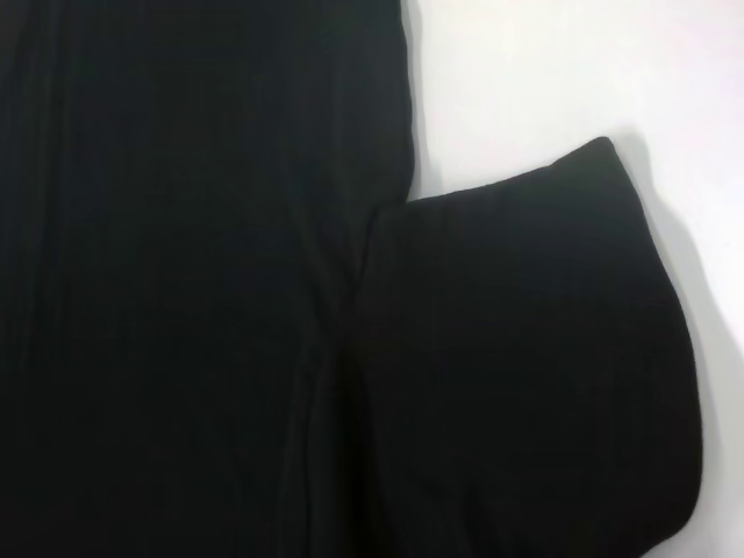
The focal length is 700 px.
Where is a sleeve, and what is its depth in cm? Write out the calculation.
Location: (535, 372)
Endpoints: (354, 386), (690, 338)
Size in pixels = sqrt((690 - 354)**2 + (386 - 338)**2) = 339 px
Physical size ~ 11.0 cm
Distance = focal length * physical size / size in pixels = 700 * 11.0 / 339 = 22.7 cm
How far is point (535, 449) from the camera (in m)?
0.207
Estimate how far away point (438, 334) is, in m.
0.236
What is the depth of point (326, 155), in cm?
29.0
